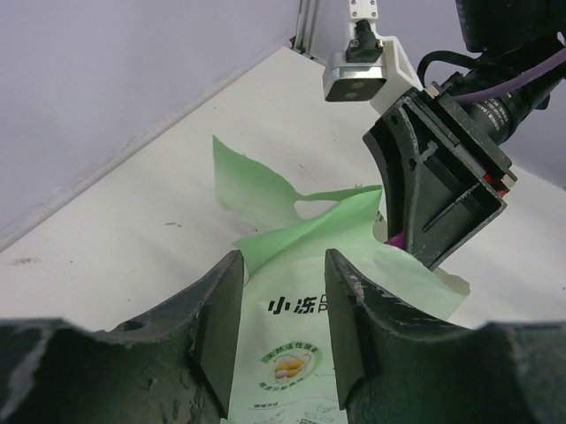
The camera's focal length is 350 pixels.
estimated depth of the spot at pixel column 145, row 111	54.8 centimeters
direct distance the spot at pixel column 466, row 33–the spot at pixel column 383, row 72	6.6 centimeters
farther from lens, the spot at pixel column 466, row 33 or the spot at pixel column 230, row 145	The spot at pixel column 230, row 145
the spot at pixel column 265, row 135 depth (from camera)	62.7 centimeters
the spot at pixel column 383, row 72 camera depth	24.9 centimeters
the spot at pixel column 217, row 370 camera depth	9.2 centimeters
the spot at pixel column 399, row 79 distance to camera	24.6 centimeters
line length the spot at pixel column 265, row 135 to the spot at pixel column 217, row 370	56.6 centimeters
